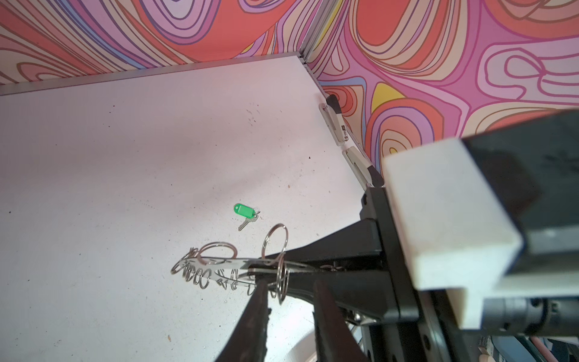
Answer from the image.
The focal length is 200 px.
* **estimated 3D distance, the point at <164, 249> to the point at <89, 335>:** 13.7 cm.
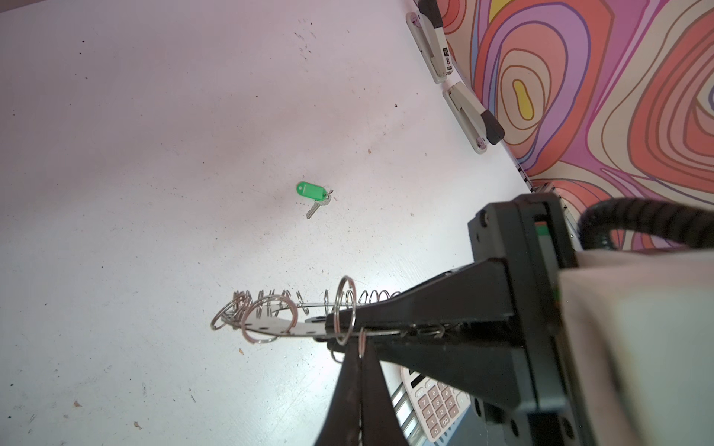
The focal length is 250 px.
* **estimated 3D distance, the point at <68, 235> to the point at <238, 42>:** 34.1 cm.
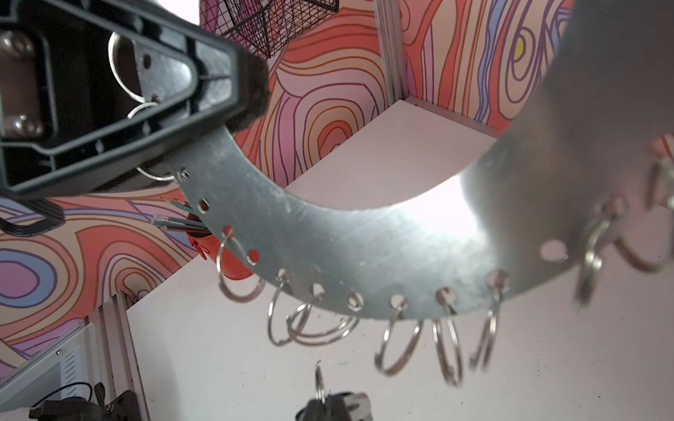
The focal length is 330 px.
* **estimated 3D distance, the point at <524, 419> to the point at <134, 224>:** 64.0 cm.
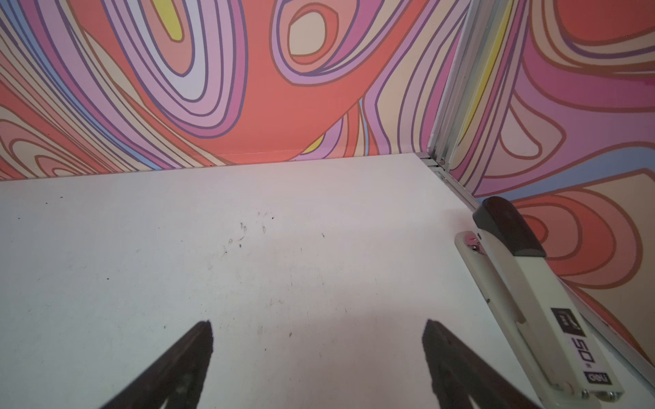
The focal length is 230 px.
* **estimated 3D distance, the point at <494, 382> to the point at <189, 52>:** 46.3 cm.
